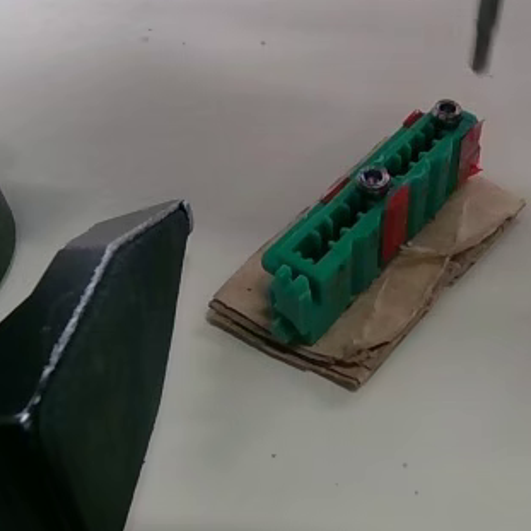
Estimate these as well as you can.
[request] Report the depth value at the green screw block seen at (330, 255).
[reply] 99 millimetres
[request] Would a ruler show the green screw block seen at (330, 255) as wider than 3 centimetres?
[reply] No
